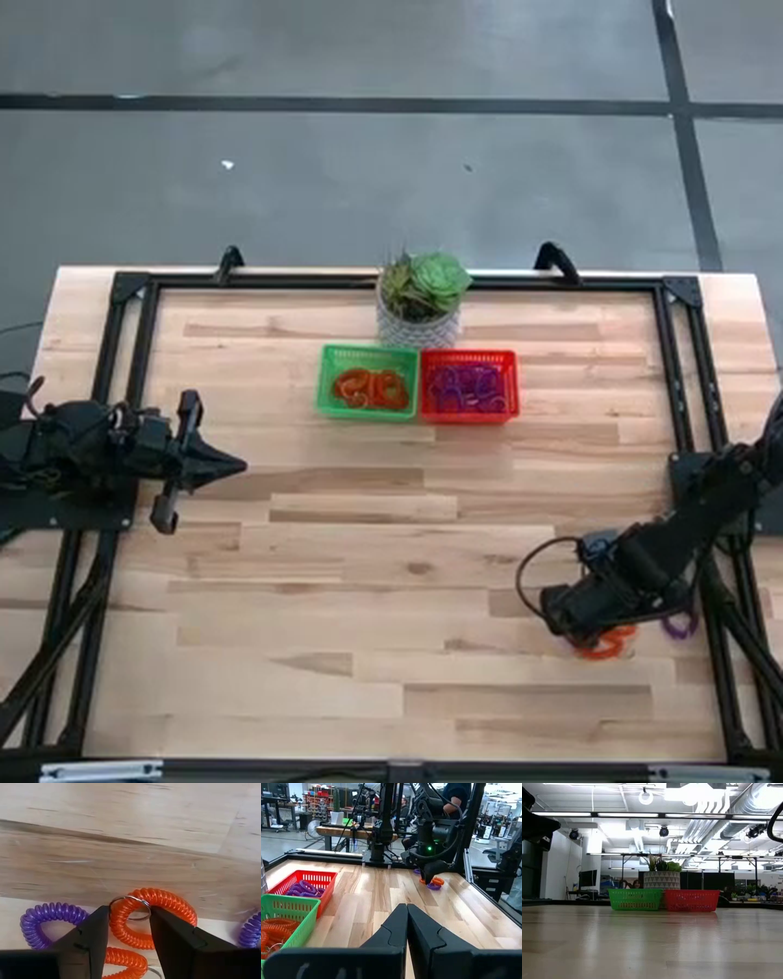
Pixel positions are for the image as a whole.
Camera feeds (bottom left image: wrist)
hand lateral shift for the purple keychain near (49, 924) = Left 2.1 inches.
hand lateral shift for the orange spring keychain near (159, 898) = Right 0.7 inches.
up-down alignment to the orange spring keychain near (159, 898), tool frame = Up 0.3 inches.
